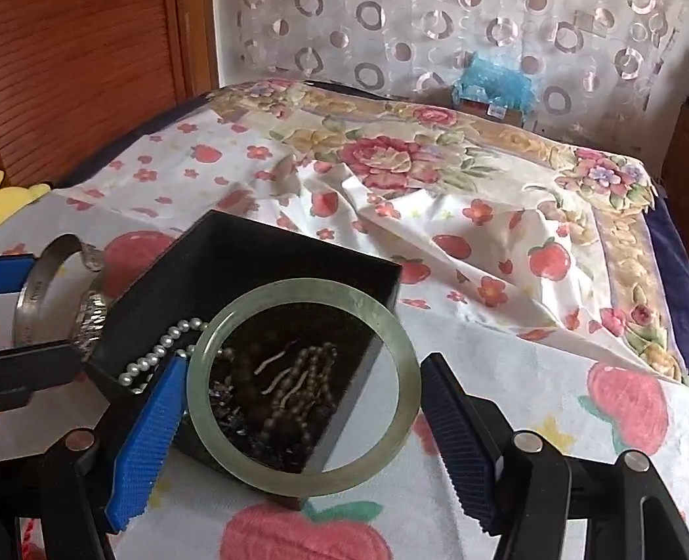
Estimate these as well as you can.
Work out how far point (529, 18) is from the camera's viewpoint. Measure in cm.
Its depth is about 139.6 centimeters.
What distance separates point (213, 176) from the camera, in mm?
Somewhere near 841 millimeters.
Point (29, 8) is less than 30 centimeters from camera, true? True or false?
false
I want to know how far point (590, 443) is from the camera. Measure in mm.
It's 197 millimeters away.
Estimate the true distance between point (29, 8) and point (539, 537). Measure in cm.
About 106.1 centimeters, straight-line.
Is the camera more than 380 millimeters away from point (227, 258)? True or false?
false
